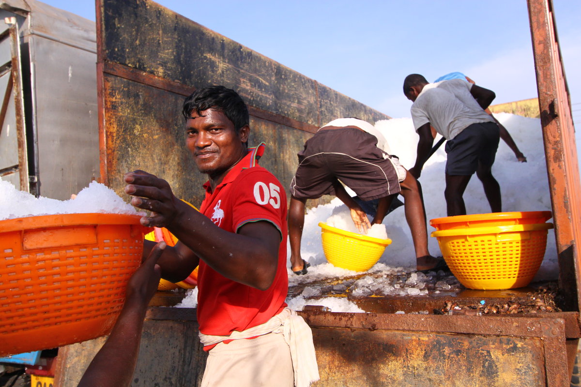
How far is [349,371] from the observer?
1.99 m

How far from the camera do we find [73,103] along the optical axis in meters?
4.76

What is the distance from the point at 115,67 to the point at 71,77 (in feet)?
4.38

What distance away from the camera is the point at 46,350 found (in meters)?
2.98

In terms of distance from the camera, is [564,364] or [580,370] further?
[580,370]

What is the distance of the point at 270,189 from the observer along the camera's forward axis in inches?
53.8

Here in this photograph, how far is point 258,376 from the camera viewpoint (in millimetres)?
1422

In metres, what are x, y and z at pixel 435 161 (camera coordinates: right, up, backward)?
(2.28, 0.50, -6.58)

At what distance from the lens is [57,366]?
9.33 feet

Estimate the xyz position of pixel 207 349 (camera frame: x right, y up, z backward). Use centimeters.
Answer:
(-30, -57, -153)

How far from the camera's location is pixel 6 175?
459 centimetres

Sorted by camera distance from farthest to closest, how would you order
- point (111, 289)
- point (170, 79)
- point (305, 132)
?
1. point (305, 132)
2. point (170, 79)
3. point (111, 289)

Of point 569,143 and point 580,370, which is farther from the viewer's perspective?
point 569,143

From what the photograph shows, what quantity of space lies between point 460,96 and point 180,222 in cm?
361

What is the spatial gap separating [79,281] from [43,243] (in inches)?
5.3

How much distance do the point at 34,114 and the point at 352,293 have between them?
383cm

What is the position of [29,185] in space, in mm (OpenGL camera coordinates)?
(-2686, 87, -4285)

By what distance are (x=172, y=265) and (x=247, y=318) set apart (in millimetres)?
423

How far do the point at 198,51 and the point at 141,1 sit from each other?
0.81 meters

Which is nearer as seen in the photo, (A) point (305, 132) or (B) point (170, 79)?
(B) point (170, 79)

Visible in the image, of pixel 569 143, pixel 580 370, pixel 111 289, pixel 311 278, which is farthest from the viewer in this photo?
pixel 311 278

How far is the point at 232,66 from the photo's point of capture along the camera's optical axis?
17.1 feet

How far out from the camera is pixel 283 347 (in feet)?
4.92
